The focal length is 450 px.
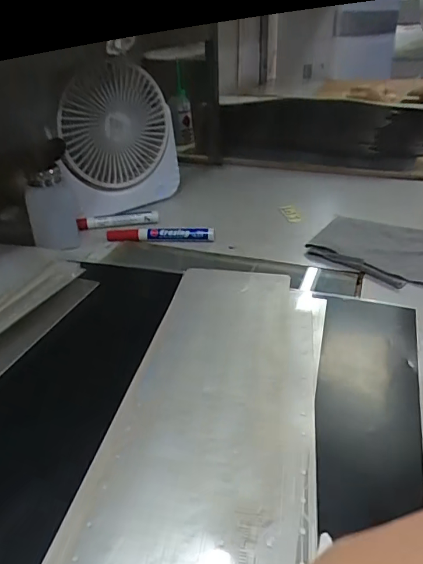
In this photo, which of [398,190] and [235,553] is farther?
[398,190]

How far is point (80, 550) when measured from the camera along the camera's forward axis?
241 mm

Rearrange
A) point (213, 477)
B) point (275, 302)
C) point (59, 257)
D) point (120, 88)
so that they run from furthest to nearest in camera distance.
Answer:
point (120, 88) > point (59, 257) > point (275, 302) > point (213, 477)

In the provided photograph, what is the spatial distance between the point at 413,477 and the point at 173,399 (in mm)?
307

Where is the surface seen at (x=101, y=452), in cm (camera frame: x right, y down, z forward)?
(-7.3, 11.2, 29.4)

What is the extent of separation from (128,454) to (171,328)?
0.141 metres

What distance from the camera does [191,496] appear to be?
0.266 meters

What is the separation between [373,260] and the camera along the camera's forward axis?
507 millimetres

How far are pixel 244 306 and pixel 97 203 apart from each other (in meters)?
0.315

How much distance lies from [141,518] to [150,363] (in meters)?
0.135

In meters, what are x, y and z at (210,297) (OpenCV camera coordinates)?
(-0.001, 0.016, 0.458)

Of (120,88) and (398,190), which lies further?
(398,190)

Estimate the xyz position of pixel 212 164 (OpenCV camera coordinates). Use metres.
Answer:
(0.002, -0.228, 0.864)

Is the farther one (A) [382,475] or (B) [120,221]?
(B) [120,221]

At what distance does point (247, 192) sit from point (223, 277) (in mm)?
418

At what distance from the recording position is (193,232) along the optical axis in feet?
1.890

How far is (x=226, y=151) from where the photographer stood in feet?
3.310

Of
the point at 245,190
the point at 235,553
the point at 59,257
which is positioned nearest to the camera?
the point at 235,553

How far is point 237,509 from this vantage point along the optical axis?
0.848 feet

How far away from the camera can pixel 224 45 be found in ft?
4.483

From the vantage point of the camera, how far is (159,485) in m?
0.273

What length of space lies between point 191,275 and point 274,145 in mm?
463

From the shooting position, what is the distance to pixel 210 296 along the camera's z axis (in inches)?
18.13
